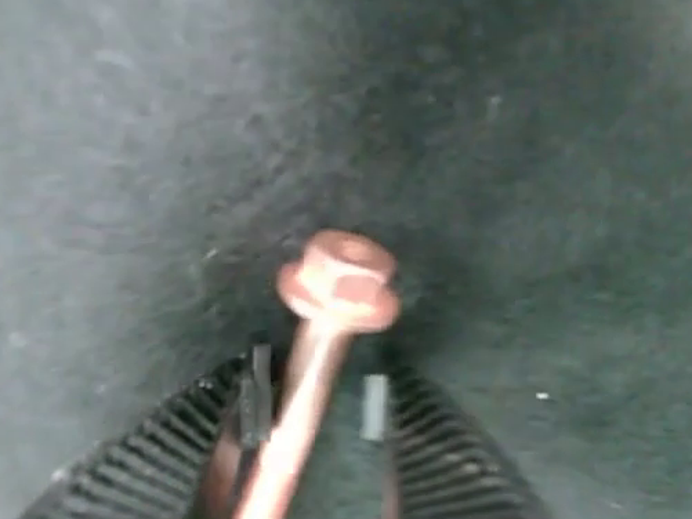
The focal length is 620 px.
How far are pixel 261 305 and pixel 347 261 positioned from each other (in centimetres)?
2.3

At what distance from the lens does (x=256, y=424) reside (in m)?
0.12

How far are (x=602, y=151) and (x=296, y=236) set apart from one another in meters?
0.06

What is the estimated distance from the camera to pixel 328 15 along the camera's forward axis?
10.2 centimetres

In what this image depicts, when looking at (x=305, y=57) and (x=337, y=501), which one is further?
(x=337, y=501)

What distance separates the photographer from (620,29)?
0.332 feet

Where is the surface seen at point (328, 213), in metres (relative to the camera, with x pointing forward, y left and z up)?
(0.116, 0.003, 0.009)

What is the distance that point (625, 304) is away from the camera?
0.395 feet

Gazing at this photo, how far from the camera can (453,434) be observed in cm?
10.1

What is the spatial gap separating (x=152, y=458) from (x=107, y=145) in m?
0.06

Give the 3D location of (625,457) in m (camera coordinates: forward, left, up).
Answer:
(0.135, -0.060, -0.043)

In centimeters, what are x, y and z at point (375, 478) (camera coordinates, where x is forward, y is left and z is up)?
(14.2, -0.7, -5.0)

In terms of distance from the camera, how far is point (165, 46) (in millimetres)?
105

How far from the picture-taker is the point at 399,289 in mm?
122

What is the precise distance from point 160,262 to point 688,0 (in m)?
0.10

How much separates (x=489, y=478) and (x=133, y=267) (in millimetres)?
76

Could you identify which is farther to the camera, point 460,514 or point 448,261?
point 448,261

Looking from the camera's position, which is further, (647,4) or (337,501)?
(337,501)

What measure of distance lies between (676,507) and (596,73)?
0.10 meters

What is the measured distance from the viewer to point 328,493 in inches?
5.68

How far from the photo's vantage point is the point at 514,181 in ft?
0.37
